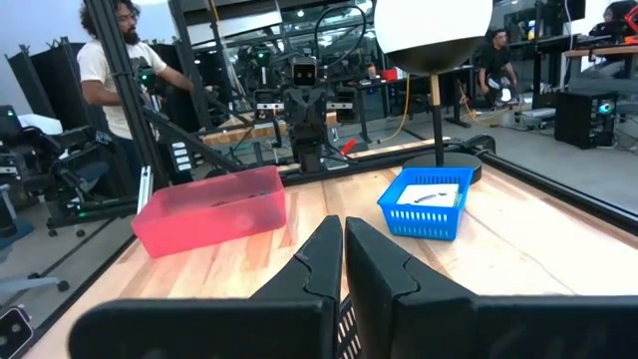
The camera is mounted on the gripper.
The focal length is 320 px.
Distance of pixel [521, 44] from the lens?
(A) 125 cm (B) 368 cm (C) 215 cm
B
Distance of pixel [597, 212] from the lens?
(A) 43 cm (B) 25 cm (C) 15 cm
A
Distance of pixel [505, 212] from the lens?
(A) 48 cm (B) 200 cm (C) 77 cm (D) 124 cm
A
